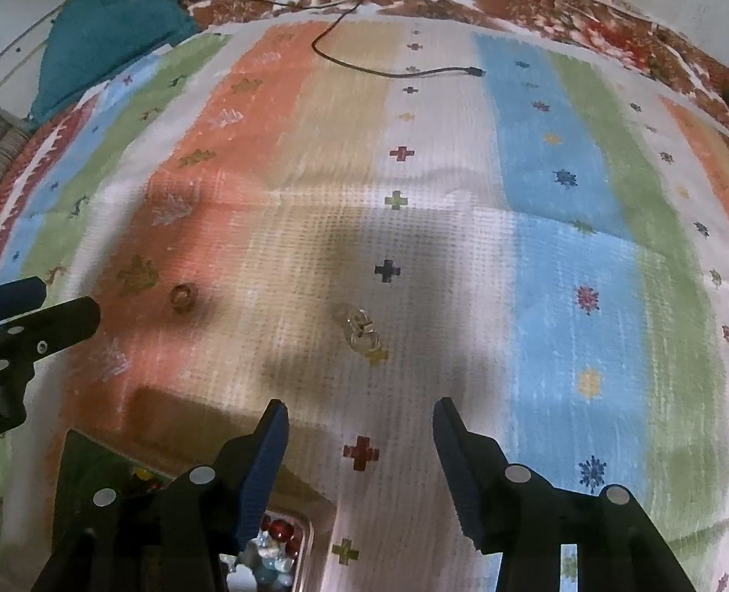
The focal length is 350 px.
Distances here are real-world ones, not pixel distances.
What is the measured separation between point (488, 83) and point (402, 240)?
0.827ft

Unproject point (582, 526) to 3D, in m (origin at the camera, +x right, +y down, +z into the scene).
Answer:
(0.052, 0.053, 0.057)

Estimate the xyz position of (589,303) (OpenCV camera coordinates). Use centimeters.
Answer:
(15.4, 0.2, 20.4)

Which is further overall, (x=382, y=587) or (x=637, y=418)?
(x=637, y=418)

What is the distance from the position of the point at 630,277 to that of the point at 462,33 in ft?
1.383

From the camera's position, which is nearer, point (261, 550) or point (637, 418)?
point (261, 550)

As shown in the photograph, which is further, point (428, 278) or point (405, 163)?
point (405, 163)

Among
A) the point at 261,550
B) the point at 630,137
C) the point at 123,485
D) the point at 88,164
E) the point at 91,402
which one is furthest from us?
the point at 88,164

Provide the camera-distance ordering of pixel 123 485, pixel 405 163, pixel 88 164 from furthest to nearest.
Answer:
pixel 88 164, pixel 405 163, pixel 123 485

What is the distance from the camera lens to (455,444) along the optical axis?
9.1 centimetres

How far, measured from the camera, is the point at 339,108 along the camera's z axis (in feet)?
1.010

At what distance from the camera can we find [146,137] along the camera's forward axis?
1.046 ft

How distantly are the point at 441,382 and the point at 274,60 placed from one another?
16.92 inches

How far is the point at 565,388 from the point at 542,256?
0.091 m

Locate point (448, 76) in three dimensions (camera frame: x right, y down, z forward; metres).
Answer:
(0.093, -0.249, 0.330)

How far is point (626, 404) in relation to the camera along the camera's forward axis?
173mm

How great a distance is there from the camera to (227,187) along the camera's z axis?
267mm

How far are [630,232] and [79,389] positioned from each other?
453mm

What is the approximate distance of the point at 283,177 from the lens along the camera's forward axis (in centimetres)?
26.8

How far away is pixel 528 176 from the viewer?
10.01 inches

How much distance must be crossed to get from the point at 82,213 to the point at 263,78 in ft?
0.842

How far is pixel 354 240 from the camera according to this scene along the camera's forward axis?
9.29 inches

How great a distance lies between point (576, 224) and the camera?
23.0cm
